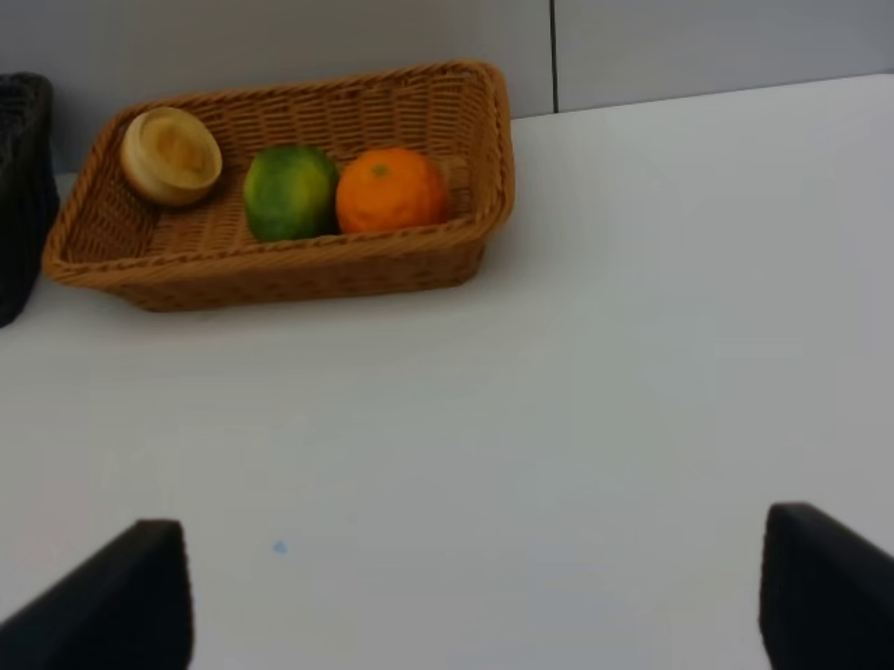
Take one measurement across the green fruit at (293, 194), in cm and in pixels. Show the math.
Physical size ≈ 5.9 cm
Opposite edges: (243, 194), (334, 194)
Apparent size = 334 - 243 = 91 px
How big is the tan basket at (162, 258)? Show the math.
Physical size ≈ 30.1 cm
Opposite edges: (59, 215), (512, 167)
Apparent size = √((512 - 59)² + (215 - 167)²) = 456 px
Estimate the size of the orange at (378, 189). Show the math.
Physical size ≈ 6.9 cm
Opposite edges: (337, 192), (445, 186)
Apparent size = √((445 - 337)² + (192 - 186)²) = 108 px
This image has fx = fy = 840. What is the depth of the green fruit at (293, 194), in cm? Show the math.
Depth = focal length × physical size / apparent size = 840 × 5.9 / 91 = 54.5 cm
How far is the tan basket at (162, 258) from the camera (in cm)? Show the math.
Depth = focal length × physical size / apparent size = 840 × 30.1 / 456 = 55.4 cm
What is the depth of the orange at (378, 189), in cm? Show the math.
Depth = focal length × physical size / apparent size = 840 × 6.9 / 108 = 53.7 cm
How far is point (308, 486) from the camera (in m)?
0.464
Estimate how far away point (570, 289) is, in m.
0.540
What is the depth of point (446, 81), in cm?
61.9
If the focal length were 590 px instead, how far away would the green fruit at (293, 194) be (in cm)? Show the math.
Depth = focal length × physical size / apparent size = 590 × 5.9 / 91 = 38.3 cm
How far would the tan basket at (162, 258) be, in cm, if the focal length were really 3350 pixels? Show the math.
Depth = focal length × physical size / apparent size = 3350 × 30.1 / 456 = 221.1 cm
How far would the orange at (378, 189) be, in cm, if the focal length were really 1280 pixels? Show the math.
Depth = focal length × physical size / apparent size = 1280 × 6.9 / 108 = 81.8 cm
